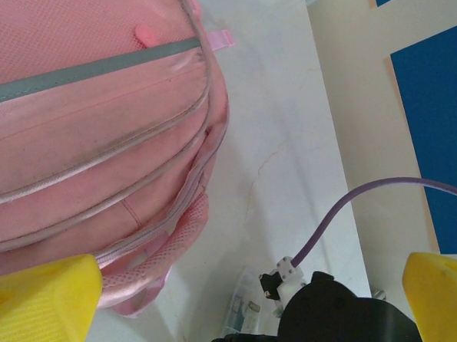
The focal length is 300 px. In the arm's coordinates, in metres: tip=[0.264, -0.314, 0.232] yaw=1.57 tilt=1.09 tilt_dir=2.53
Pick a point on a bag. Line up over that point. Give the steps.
Bag: at (115, 107)
Going straight down, the gripper lands at: (45, 272)
Error right in the image ≈ -0.001 m
Error up in the image ≈ 0.111 m
Image right, in the arm's axes = (cos(yaw), sin(yaw)) = (cos(1.57), sin(1.57)) = (0.001, 1.000)
Image up, in the arm's axes = (-sin(yaw), cos(yaw)) = (-1.000, 0.001)
Move = error right × image right + error up × image up = -0.001 × (0.001, 1.000) + 0.111 × (-1.000, 0.001) = (-0.111, -0.001) m
Target = tip + move = (0.264, -0.314) + (-0.111, -0.001) = (0.153, -0.315) m
Length of the move = √((-0.111)² + (-0.001)²) = 0.111 m
Lined up before the move (within 0.02 m)? 0.111 ≥ 0.02, so no
